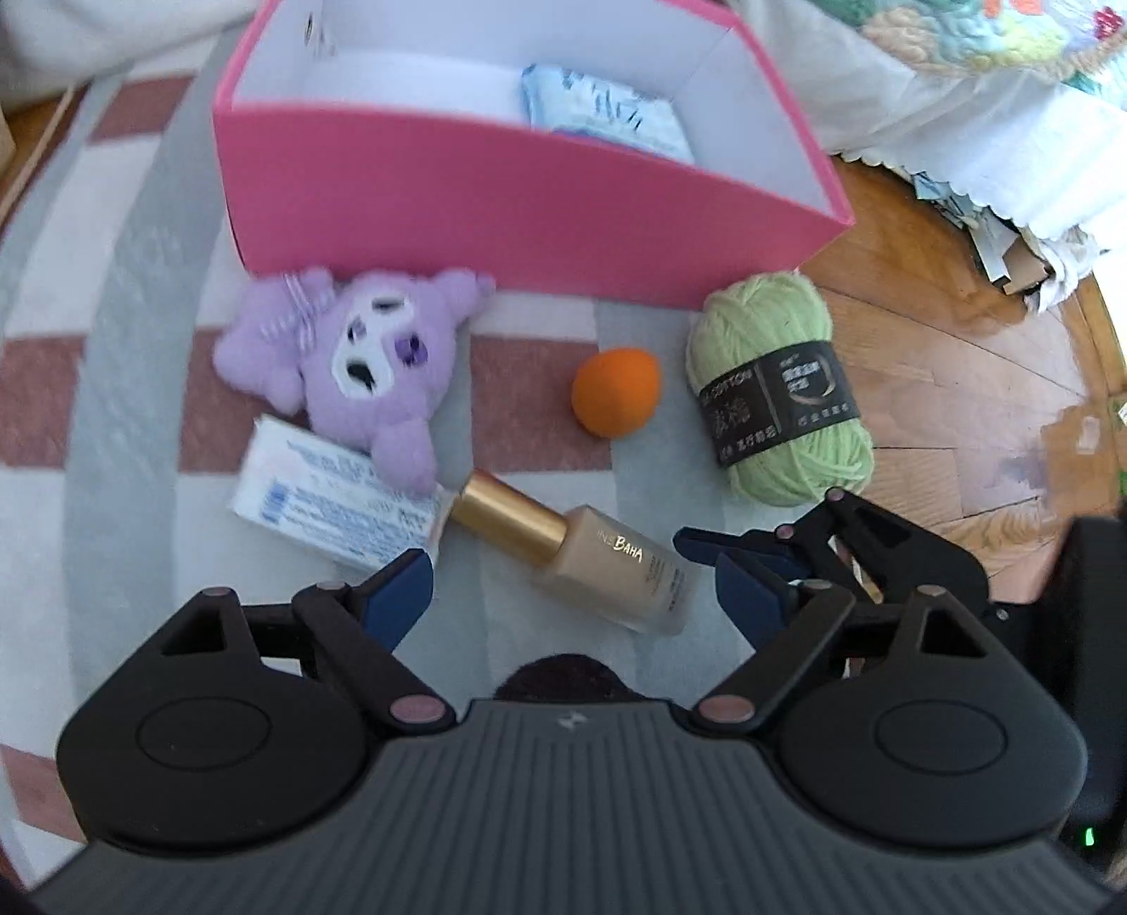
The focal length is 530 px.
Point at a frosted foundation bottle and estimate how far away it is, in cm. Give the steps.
Position in the image: (589, 557)
Edge pixels: (555, 592), (595, 511)
Size in pixels = √((595 − 555)² + (592 − 511)²) = 90 px
Actual size ≈ 3.8 cm
Depth = focal length × actual size / size in pixels = 530 × 3.8 / 90 = 22.4 cm
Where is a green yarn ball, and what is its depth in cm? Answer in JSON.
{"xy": [768, 312], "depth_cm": 24.2}
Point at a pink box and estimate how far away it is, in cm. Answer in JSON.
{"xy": [373, 134], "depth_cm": 14.5}
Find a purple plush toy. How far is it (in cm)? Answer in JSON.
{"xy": [365, 354], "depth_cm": 18.9}
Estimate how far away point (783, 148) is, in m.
0.263
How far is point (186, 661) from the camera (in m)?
0.058
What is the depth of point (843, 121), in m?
0.371
